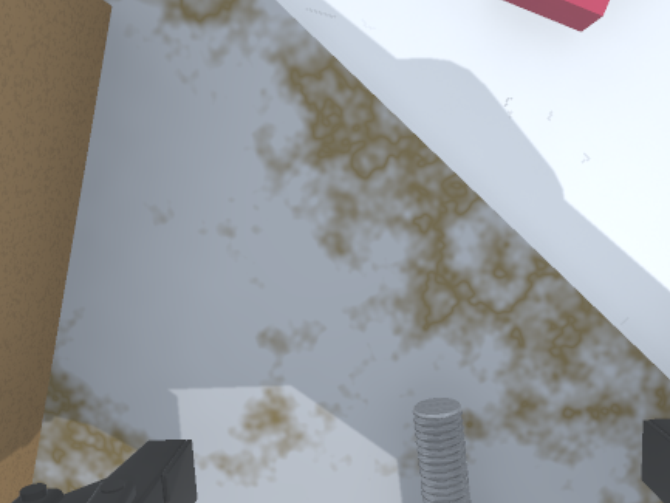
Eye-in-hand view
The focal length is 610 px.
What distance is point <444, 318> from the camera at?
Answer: 15.0 centimeters
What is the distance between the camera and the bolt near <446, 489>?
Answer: 13.9 centimeters
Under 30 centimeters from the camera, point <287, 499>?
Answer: yes
